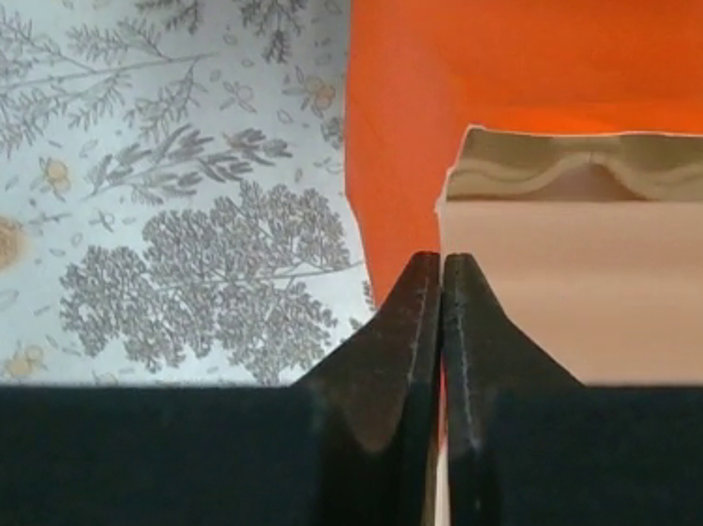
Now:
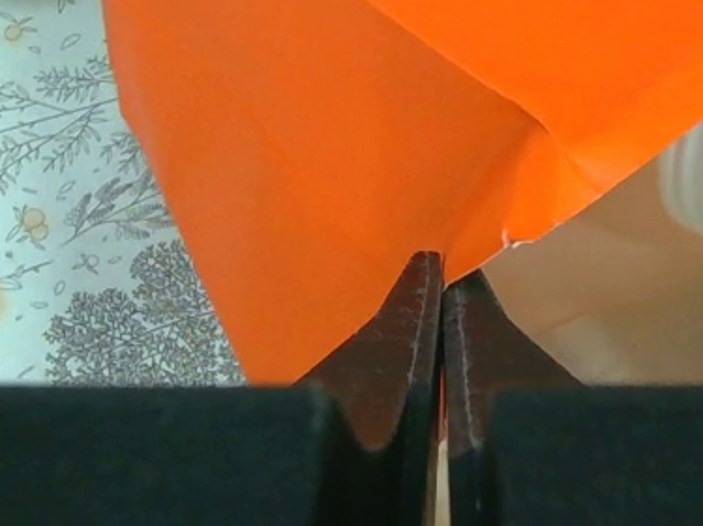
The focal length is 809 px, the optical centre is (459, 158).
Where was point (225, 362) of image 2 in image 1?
[222, 329]
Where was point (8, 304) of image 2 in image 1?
[29, 247]
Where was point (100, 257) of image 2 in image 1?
[116, 216]
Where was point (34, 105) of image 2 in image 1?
[64, 61]
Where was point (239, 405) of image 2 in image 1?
on the gripper
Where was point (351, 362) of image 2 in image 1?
on the gripper
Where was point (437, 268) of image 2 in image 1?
on the gripper
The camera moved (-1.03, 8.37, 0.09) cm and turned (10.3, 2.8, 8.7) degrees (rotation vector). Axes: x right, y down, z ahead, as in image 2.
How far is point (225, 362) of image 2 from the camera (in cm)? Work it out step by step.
Same point in image 1: (222, 329)
Lens distortion: small
Without the rotation = (222, 329) rotated by (-10.3, -2.8, -8.7) degrees = (205, 533)
Shift in y = 533 - 362 = 171 px
Pixels from centre = 533 - 158 = 375 px
Depth = (focal length * move down - pixels from centre * move ahead) / shift = (809 * 8.37 - 375 * 0.09) / 171 = (6771.33 - 33.75) / 171 = 6737.58 / 171 = 39.4 cm
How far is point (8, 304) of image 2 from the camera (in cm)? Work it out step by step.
Same point in image 1: (29, 247)
Lens distortion: small
Without the rotation = (29, 247) rotated by (-10.3, -2.8, -8.7) degrees = (-13, 476)
Shift in y = 476 - 304 = 172 px
Pixels from centre = 476 - 158 = 318 px
Depth = (focal length * move down - pixels from centre * move ahead) / shift = (809 * 8.37 - 318 * 0.09) / 172 = (6771.33 - 28.62) / 172 = 6742.71 / 172 = 39.2 cm
